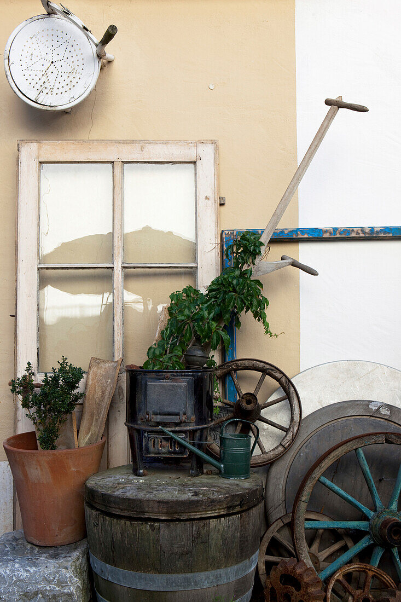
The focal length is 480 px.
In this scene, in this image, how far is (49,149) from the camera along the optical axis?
2.86 meters

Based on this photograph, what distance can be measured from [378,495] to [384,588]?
0.47 m

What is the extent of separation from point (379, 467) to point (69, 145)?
256 centimetres

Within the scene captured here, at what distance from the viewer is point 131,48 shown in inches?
117

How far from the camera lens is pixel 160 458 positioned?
2346 mm

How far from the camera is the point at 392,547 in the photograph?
2305 millimetres

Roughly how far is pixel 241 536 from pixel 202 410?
58 centimetres

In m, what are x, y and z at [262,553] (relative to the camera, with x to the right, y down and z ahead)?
(0.32, 1.31, 2.50)

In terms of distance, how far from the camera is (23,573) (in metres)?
2.15

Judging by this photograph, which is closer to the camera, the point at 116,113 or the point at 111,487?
the point at 111,487

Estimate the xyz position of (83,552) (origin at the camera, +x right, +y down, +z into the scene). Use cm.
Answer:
(-56, 120, 231)

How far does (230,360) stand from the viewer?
9.21ft

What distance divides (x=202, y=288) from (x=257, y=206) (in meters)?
0.62

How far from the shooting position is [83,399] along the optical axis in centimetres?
276

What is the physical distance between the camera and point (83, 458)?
2.37m

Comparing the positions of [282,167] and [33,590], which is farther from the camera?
[282,167]

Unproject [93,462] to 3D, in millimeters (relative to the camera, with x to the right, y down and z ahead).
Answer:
(-538, 816, 2436)

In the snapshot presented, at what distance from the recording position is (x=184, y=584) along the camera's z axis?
197 cm

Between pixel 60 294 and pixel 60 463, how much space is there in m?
1.00

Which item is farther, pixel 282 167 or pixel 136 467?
pixel 282 167

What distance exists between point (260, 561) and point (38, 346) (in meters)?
1.69
